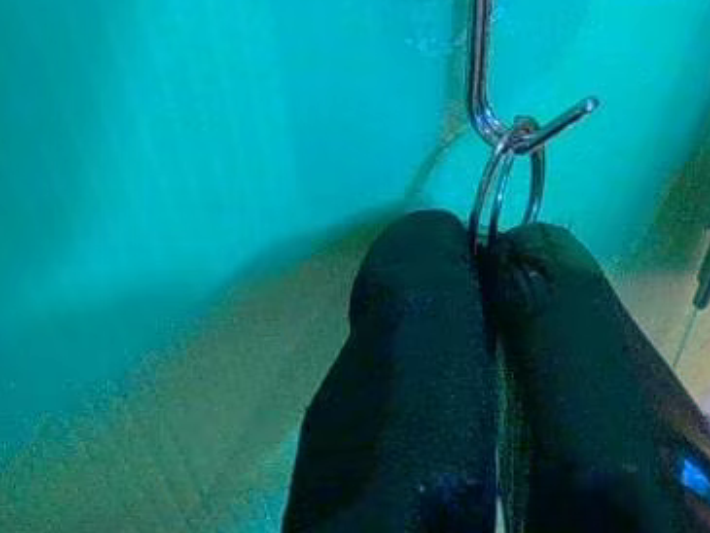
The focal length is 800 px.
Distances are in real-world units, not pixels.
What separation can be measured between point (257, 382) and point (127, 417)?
1.9 centimetres

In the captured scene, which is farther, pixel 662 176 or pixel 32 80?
pixel 662 176

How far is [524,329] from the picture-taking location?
7.6 cm

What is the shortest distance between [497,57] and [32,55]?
58 mm

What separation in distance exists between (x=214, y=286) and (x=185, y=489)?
0.035 metres

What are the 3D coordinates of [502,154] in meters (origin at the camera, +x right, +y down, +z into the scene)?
(0.019, -0.015, 0.102)

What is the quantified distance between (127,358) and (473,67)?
52 millimetres

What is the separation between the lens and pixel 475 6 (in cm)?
9.0

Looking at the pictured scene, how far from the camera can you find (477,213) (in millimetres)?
101

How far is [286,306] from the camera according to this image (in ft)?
0.331

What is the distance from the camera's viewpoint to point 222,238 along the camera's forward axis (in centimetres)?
8.6

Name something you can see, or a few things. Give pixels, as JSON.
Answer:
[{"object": "ring", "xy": [500, 177]}]

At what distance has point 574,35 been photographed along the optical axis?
0.355ft

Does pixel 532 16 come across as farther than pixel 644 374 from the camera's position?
Yes

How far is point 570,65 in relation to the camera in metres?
0.112

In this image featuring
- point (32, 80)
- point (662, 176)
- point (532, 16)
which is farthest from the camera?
point (662, 176)

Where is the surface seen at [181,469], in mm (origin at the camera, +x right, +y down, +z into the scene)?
(-22, 26, 107)

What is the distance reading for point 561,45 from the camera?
0.351ft
